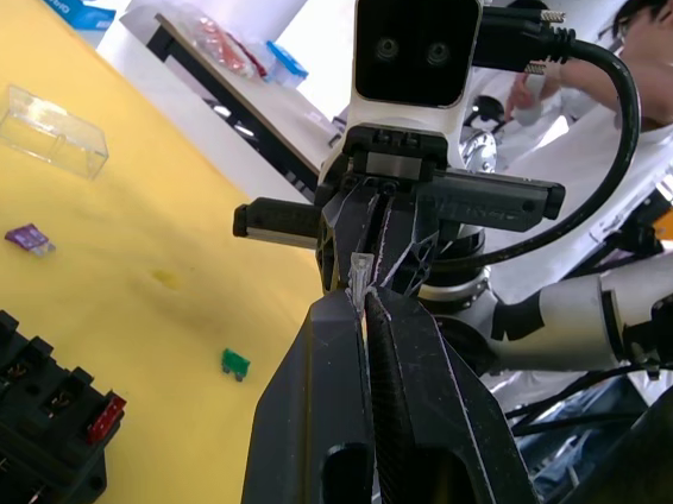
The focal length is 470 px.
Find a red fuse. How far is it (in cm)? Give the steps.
Location: (104, 424)
Opposite edges: (90, 442), (120, 398)
Span in the image = √((120 - 90)² + (442 - 398)²) = 53 px
Actual span ≈ 1.8 cm
Distance from the camera = focal length × actual span / span in the image = 470 × 1.8 / 53 = 16.0 cm
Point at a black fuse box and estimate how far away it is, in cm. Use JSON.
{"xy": [24, 428], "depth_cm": 14.6}
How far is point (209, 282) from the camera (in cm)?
33.4
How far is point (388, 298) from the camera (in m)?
0.087
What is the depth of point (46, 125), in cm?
29.6
